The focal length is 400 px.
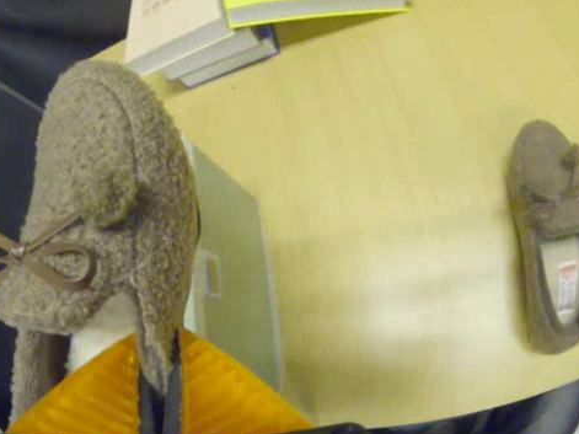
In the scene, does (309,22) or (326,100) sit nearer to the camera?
(326,100)

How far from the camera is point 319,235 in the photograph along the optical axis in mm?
454

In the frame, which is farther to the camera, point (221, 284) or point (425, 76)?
point (425, 76)

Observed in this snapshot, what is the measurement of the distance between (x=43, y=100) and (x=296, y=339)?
3.381 feet

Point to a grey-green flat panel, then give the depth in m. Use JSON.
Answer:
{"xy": [231, 264], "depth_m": 0.359}

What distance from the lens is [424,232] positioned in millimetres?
410

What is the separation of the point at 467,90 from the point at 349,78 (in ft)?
0.538

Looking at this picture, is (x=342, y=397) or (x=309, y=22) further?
(x=309, y=22)

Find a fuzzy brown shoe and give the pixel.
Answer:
[100,215]

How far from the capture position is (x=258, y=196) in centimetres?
50.2

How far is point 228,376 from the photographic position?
11.3 cm

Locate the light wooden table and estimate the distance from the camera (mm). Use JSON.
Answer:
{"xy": [401, 129], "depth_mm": 461}

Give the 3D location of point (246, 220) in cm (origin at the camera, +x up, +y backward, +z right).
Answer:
(-0.5, -43.4, -4.6)

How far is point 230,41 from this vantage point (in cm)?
52.0

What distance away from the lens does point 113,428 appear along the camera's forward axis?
0.080 meters

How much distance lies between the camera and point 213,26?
48.4 cm

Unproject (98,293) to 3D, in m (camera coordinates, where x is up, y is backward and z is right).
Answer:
(-0.030, -0.120, -0.060)

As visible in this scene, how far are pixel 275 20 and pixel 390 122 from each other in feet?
0.731

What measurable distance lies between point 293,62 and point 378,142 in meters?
0.208

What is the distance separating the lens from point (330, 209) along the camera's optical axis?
460 millimetres
